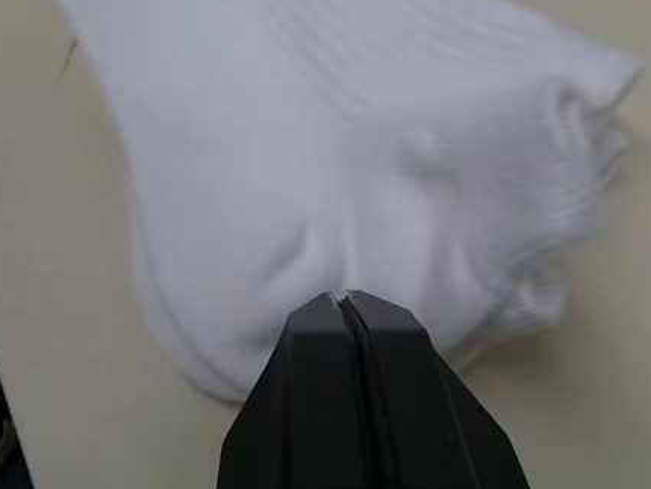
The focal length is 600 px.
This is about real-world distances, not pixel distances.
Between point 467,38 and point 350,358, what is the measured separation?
0.087 metres

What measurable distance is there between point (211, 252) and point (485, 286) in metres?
0.049

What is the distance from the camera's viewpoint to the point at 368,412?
65mm

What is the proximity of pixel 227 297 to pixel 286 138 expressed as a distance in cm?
3.6

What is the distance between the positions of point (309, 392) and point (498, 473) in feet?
0.070

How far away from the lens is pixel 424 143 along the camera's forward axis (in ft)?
0.361

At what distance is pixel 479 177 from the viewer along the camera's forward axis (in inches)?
3.93

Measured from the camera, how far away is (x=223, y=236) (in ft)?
0.364

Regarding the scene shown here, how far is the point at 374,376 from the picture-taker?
6.8cm

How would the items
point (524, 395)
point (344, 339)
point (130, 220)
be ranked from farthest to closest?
point (130, 220) → point (524, 395) → point (344, 339)

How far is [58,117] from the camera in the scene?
135 millimetres

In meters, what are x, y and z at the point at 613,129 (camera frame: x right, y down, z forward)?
(0.053, -0.021, 0.111)

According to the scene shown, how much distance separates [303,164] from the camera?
0.117 m

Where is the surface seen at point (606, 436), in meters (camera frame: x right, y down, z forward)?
(0.045, 0.031, 0.097)

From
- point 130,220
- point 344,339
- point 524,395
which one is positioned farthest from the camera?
point 130,220

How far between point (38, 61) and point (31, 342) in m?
0.074

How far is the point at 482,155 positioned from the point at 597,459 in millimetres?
52

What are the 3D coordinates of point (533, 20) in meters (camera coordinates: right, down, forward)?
(0.045, -0.049, 0.130)

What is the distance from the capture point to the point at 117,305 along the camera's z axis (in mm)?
112

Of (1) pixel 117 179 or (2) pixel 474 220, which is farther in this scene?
(1) pixel 117 179

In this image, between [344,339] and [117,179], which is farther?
[117,179]

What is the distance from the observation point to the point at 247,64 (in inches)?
5.25

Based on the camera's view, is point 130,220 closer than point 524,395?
No
